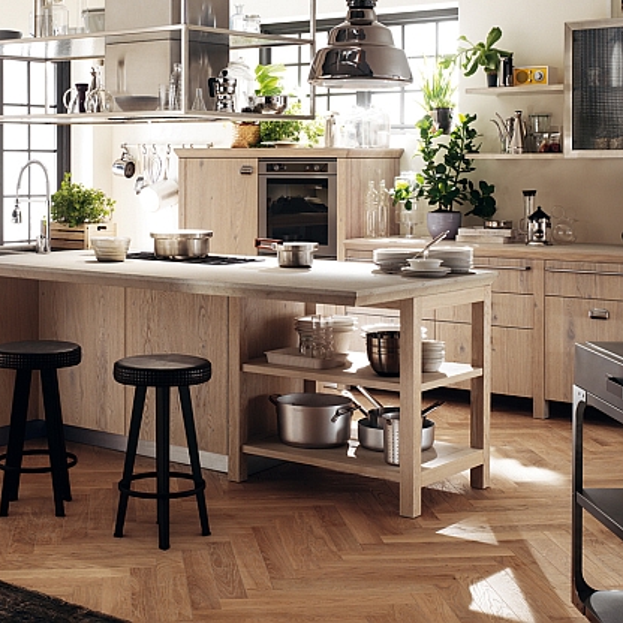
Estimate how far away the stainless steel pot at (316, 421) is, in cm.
493.8
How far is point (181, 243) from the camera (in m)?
5.789
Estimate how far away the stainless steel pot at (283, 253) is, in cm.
529.7
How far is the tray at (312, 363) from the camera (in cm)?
493.4
